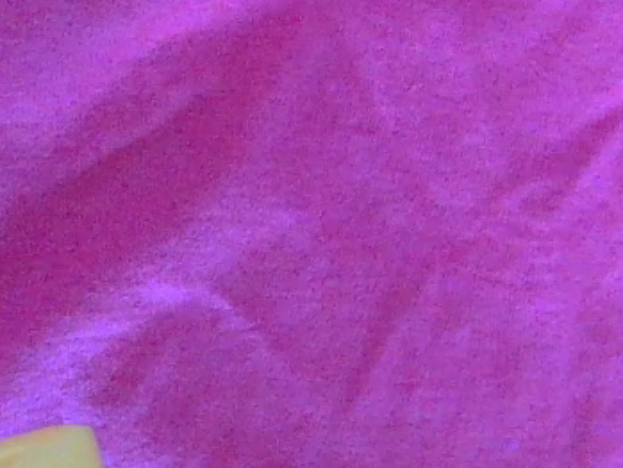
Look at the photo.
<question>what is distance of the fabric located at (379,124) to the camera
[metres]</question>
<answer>~0.142m</answer>
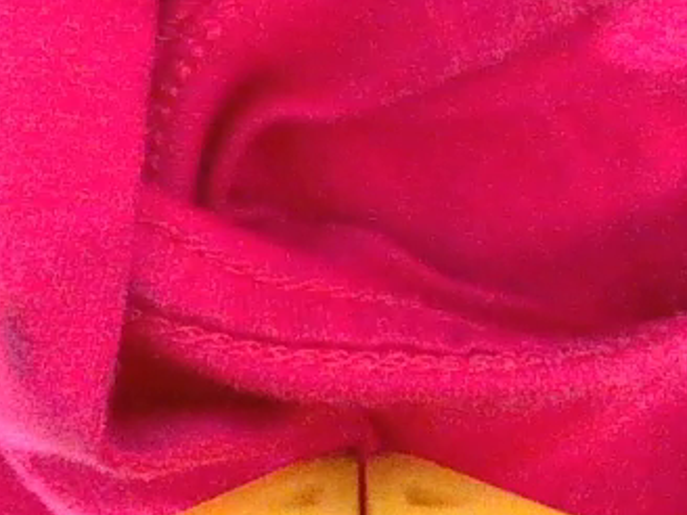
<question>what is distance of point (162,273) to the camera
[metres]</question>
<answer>~0.081m</answer>
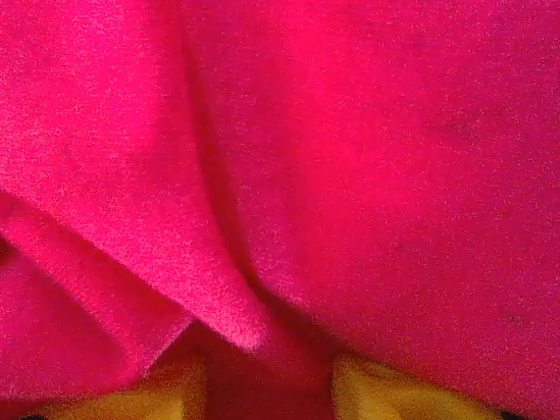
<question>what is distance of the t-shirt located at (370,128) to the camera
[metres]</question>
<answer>~0.069m</answer>
